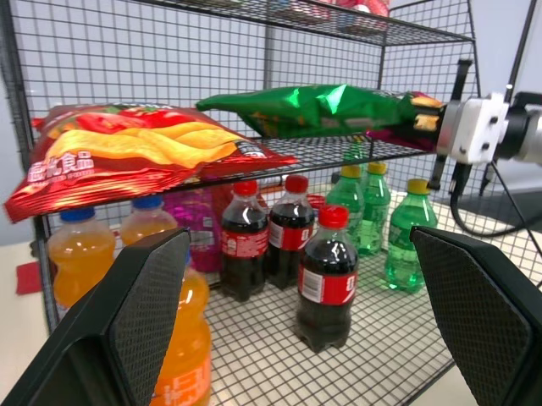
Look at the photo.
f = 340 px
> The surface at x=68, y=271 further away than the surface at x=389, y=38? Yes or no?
no
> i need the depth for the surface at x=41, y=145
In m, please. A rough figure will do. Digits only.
0.17
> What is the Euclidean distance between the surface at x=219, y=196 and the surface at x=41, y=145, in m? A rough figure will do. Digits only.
0.33
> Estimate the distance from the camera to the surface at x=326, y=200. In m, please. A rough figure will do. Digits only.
0.50
